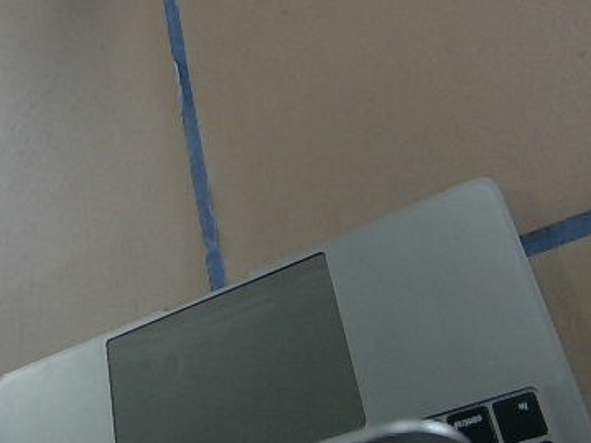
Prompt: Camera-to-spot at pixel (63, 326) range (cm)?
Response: about 44.1 cm

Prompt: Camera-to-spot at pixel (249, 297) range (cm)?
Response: about 37.8 cm

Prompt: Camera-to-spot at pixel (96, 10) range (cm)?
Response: about 53.1 cm

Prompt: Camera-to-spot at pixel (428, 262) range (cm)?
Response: about 34.0 cm

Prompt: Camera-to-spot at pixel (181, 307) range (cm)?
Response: about 39.6 cm

